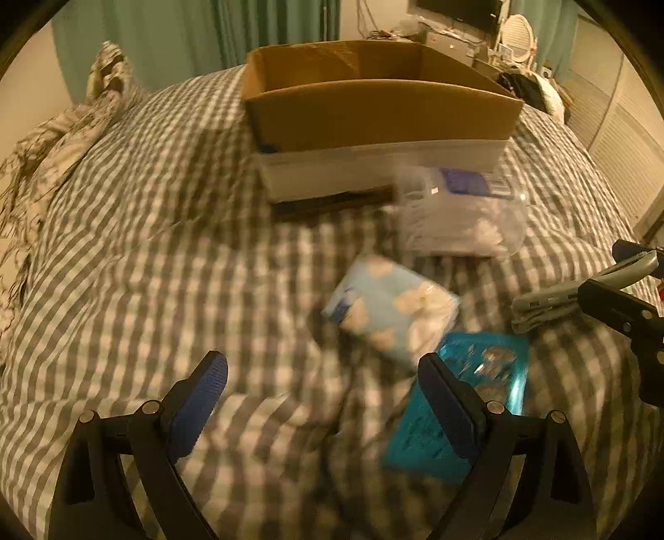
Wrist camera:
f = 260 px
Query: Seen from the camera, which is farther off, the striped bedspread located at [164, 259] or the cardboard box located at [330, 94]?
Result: striped bedspread
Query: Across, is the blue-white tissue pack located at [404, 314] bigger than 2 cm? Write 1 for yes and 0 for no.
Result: 1
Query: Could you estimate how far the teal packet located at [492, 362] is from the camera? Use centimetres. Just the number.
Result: 11.8
